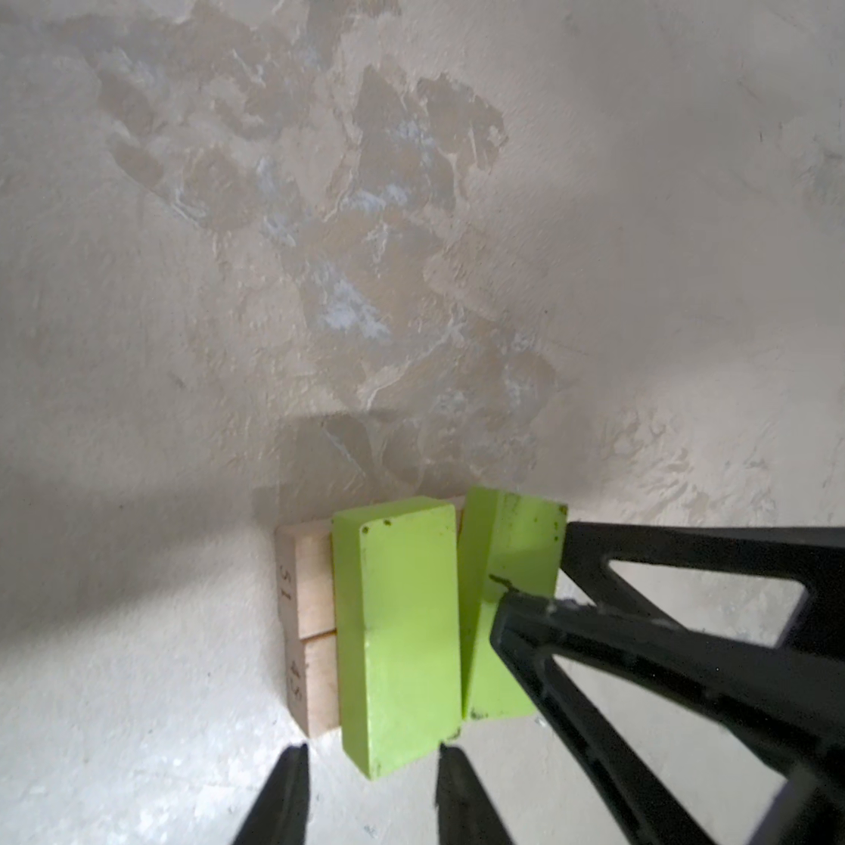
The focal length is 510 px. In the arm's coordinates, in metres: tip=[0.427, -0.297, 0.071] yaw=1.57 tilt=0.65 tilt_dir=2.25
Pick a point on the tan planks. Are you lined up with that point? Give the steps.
Tan planks: pixel (308, 585)
Spot straight below the gripper: (277, 633)
Error right in the picture ~ 0.005 m
Error up in the picture ~ 0.014 m
Picture right, in the arm's axes = (cos(yaw), sin(yaw)) = (cos(1.57), sin(1.57)) = (0.001, 1.000)
Picture up, in the arm's axes = (-sin(yaw), cos(yaw)) = (-1.000, 0.001)
Move = error right * picture right + error up * picture up = 0.005 * (0.001, 1.000) + 0.014 * (-1.000, 0.001) = (-0.014, 0.005) m
New position = tip + move = (0.427, -0.297) + (-0.014, 0.005) = (0.413, -0.292) m
Length of the move = sqrt((-0.014)**2 + 0.005**2) = 0.015 m
Lined up (within 0.02 m)? 0.015 < 0.02, so yes
